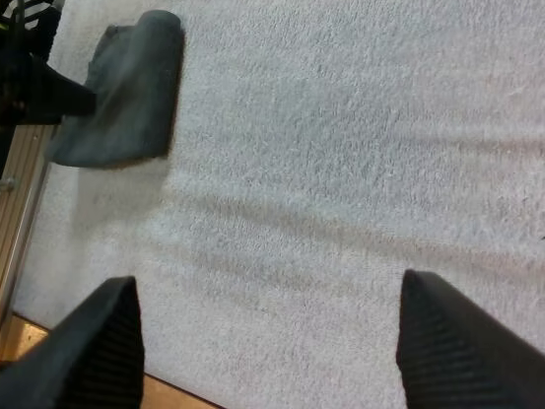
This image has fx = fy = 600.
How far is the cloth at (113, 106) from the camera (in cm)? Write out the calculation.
Actual span: about 14.3 cm
Opposite edges: (105, 166), (126, 26)
Span in pixels = sqrt((126 - 105)^2 + (166 - 26)^2) = 142 px
Depth = focal length * actual span / span in pixels = 600 * 14.3 / 142 = 60.4 cm
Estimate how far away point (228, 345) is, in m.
0.45
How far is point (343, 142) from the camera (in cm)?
42.4
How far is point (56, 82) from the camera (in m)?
0.51
